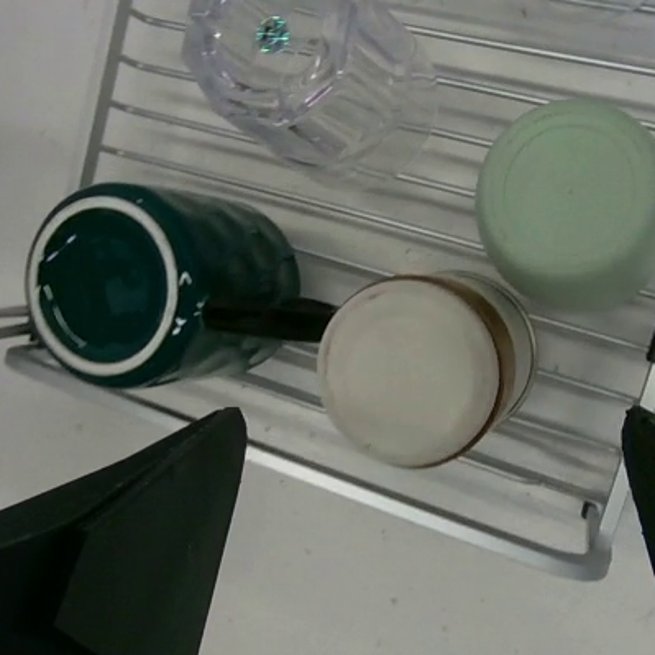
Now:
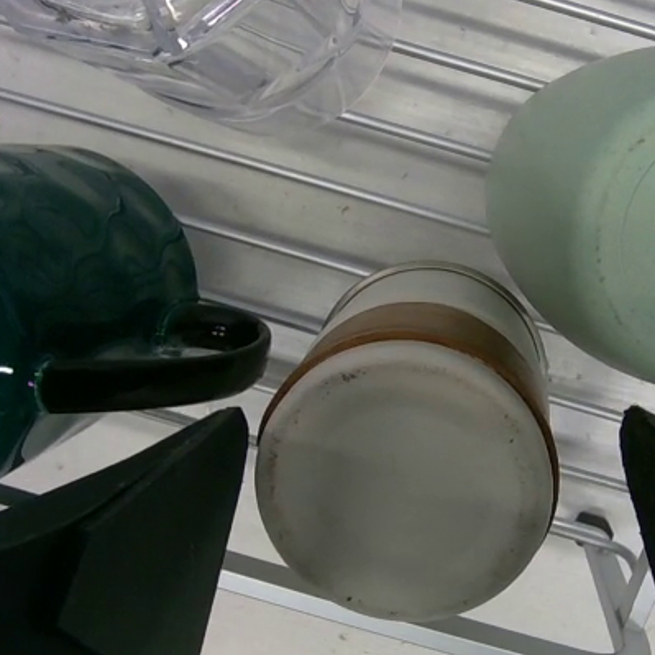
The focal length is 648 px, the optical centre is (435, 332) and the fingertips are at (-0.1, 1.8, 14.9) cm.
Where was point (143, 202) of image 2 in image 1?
[271, 232]
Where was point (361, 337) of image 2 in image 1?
[383, 280]
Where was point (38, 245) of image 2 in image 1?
[211, 236]
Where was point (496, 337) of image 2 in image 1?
[472, 291]
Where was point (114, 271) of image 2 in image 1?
[250, 266]
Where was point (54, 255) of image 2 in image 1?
[219, 244]
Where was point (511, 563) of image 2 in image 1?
[469, 421]
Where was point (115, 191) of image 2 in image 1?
[254, 221]
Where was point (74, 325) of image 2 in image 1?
[224, 285]
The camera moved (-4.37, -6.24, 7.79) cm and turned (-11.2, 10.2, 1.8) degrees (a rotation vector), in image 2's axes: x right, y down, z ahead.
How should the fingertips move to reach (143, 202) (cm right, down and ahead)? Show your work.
Same point in image 1: (271, 232)
Lens distortion: small
Without the rotation = (271, 232) rotated by (11.2, -10.2, -1.8) degrees = (122, 92)
Shift in y = 92 − 202 = -110 px
Pixels from centre = 92 − 332 = -240 px
Depth = (focal length × move down − pixels from centre × move ahead) ÷ shift = (648 × (-6.24) − (-240) × 7.79) ÷ (-110) = (-4043.52 − (-1869.6)) ÷ (-110) = -2173.92 ÷ (-110) = 19.8 cm
Right of the camera = (x − centre x) × depth ÷ focal length = (143 − 435) × 19.8 ÷ 648 = -8.9 cm
Down from the camera = (y − centre y) × depth ÷ focal length = (202 − 332) × 19.8 ÷ 648 = -4.0 cm
Offset = (right, down, depth) − fingertips = (-8.9, -4.0, 19.8) − (-0.1, 1.8, 14.9) = (-8.8, -5.8, 4.9) cm
Between the fingers? no
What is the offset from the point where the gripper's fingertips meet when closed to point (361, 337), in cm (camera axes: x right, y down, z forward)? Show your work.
Same point in image 1: (383, 280)
Lens distortion: small
Without the rotation = (383, 280) rotated by (11.2, -10.2, -1.8) degrees = (256, 148)
Shift in y = 148 − 337 = -189 px
Pixels from centre = 148 − 332 = -184 px
Depth = (focal length × move down − pixels from centre × move ahead) ÷ shift = (648 × (-6.24) − (-184) × 7.79) ÷ (-189) = (-4043.52 − (-1433.36)) ÷ (-189) = -2610.16 ÷ (-189) = 13.8 cm
Right of the camera = (x − centre x) × depth ÷ focal length = (361 − 435) × 13.8 ÷ 648 = -1.6 cm
Down from the camera = (y − centre y) × depth ÷ focal length = (337 − 332) × 13.8 ÷ 648 = 0.1 cm
Offset = (right, down, depth) − fingertips = (-1.6, 0.1, 13.8) − (-0.1, 1.8, 14.9) = (-1.5, -1.7, -1.1) cm
Between the fingers? no
